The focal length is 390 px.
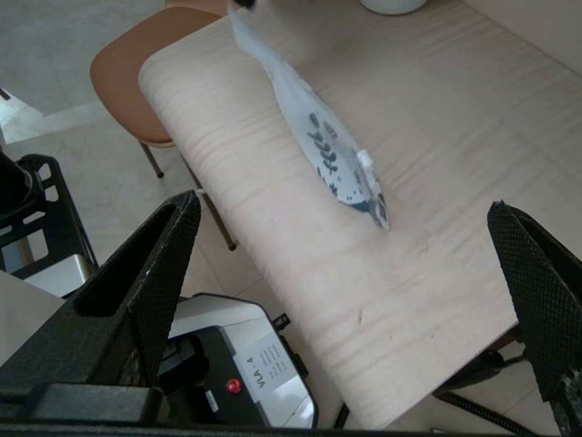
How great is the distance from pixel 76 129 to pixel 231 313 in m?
1.24

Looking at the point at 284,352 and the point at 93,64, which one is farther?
the point at 93,64

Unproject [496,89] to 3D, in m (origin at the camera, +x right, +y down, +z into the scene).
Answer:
(0.204, -0.128, 0.373)

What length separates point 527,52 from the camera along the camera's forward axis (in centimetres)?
39.0

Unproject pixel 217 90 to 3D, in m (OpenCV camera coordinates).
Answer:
(-0.080, -0.142, 0.437)

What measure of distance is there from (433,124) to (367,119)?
0.06 meters

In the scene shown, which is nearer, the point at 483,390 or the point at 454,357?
the point at 454,357

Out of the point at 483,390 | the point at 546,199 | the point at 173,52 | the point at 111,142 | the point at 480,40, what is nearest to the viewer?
the point at 546,199

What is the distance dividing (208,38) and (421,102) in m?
0.27

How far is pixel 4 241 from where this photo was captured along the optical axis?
23.09 inches

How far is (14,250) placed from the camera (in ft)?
1.91

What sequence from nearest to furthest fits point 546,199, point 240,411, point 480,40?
point 546,199 → point 480,40 → point 240,411

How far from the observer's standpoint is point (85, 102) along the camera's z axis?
1.73 metres

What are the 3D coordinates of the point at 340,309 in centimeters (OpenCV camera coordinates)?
(3.8, 6.8, 29.2)

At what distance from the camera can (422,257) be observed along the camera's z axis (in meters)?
0.30

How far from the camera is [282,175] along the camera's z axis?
36.6 cm

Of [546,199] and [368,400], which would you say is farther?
[546,199]

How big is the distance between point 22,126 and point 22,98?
18.7 centimetres

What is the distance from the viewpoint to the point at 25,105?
180.2 centimetres

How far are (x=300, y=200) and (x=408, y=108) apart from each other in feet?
0.48

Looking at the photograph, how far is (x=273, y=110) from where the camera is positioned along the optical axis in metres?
0.41

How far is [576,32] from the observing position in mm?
350

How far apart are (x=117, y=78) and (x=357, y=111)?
2.593 ft
